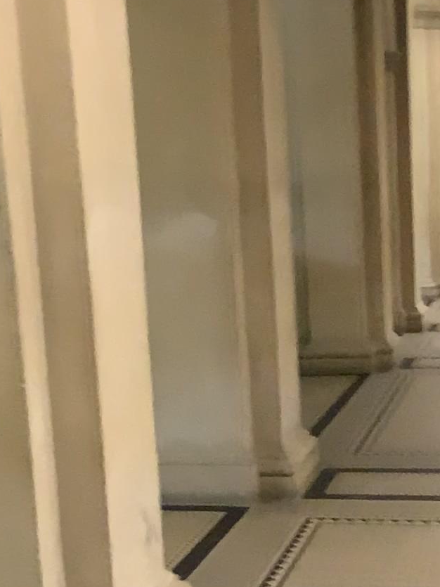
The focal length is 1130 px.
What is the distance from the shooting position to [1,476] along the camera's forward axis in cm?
384

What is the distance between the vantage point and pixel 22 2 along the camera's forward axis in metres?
3.76

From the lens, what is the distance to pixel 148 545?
427cm

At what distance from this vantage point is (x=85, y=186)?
384cm

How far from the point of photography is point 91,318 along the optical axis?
389 centimetres

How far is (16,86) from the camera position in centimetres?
374
